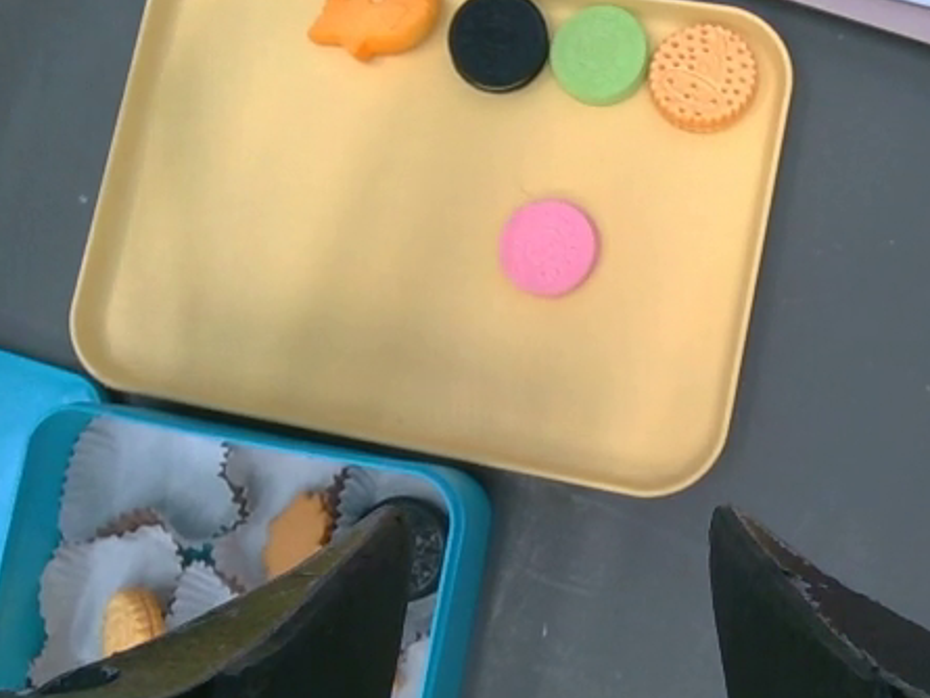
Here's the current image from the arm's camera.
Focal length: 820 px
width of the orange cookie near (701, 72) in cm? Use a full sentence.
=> In reality, the orange cookie near (701, 72) is 4.8 centimeters wide.
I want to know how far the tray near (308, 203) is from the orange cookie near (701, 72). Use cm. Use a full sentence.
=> Measured point to point, the tray near (308, 203) and the orange cookie near (701, 72) are 19.1 centimeters apart.
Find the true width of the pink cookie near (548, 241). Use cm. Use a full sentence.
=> The estimated width of the pink cookie near (548, 241) is 4.4 centimeters.
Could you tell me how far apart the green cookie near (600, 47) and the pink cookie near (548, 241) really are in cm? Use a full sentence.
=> Going straight from the green cookie near (600, 47) to the pink cookie near (548, 241) covers 9.2 centimeters.
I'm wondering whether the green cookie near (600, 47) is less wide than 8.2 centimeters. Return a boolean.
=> true
